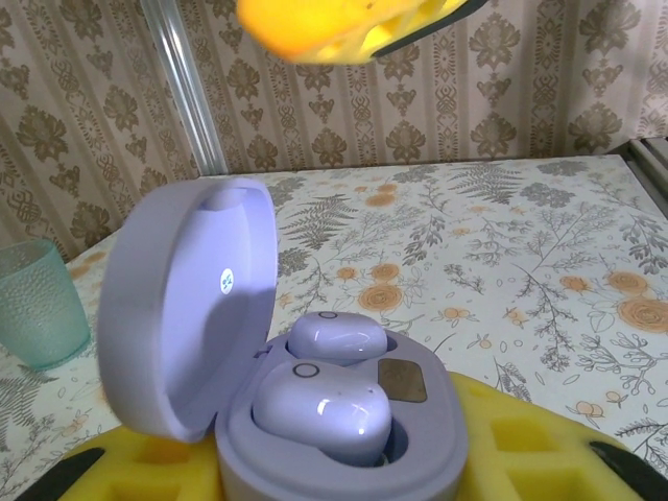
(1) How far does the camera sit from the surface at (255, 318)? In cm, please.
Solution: Around 9 centimetres
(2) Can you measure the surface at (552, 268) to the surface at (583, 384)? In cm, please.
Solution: Around 13 centimetres
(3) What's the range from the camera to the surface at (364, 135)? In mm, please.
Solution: Around 711 millimetres
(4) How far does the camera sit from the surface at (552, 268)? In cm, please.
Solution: Around 36 centimetres
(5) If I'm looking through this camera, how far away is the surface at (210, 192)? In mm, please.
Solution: Around 60 millimetres
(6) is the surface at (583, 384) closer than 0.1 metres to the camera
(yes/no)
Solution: No
